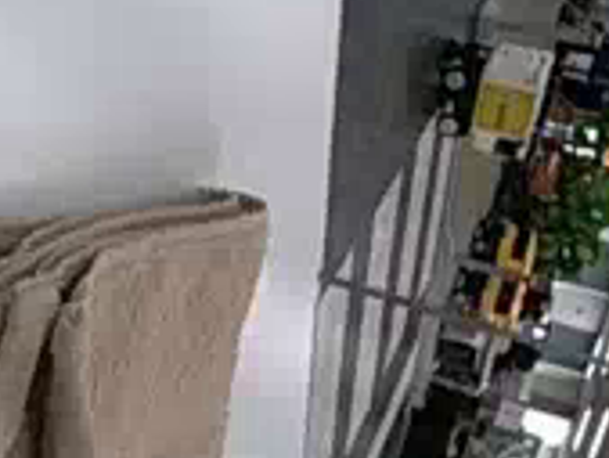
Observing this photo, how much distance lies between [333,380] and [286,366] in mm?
4313

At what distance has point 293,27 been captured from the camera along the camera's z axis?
43.4cm

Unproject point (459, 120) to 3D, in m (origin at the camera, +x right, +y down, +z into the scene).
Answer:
(1.124, -0.805, 5.900)

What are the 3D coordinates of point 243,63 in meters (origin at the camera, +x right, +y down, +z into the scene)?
(-0.032, -0.084, 0.394)

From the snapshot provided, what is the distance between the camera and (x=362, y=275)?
4874mm

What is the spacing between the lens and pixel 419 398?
9.21 meters

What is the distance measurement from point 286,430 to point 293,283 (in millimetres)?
155

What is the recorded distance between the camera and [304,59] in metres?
0.46

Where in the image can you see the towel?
(156, 387)

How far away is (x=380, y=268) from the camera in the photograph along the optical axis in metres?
5.27

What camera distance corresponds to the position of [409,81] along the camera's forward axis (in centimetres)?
475.8

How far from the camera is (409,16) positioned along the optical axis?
4350 mm

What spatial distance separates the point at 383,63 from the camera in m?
4.13
